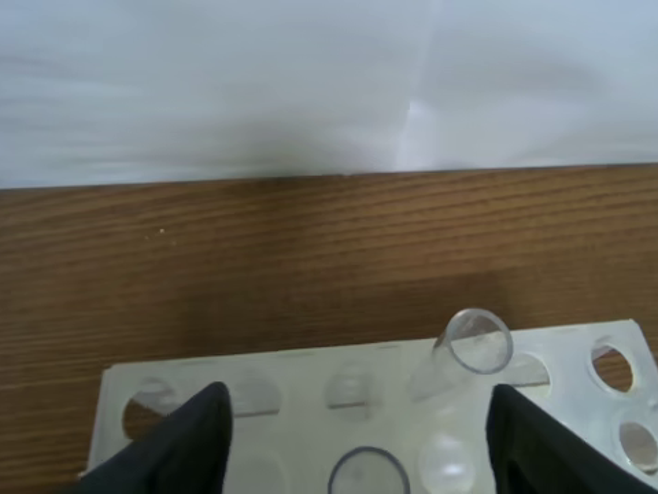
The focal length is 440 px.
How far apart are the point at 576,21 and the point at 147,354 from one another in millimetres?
279

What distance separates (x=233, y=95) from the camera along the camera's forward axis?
24.4 centimetres

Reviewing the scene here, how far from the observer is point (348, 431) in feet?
0.451

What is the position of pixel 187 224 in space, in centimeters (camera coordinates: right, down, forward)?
(-8.7, -1.4, 28.0)

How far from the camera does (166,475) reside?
0.071m

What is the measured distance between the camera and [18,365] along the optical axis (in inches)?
9.28

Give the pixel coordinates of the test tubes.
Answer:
[477,347]

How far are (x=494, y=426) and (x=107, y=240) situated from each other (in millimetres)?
253

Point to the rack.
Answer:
(298, 395)

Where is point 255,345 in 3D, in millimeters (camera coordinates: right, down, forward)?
(-39, 52, 240)

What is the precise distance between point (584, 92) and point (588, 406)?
0.648ft

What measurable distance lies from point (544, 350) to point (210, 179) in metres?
0.229

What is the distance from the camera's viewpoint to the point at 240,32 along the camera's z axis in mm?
213

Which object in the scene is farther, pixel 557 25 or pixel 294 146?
pixel 294 146

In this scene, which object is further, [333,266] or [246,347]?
[333,266]

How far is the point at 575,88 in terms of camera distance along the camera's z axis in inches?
9.87

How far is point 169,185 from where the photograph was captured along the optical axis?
0.970ft

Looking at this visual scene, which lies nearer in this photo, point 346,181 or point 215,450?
point 215,450

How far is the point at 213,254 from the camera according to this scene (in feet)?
0.883
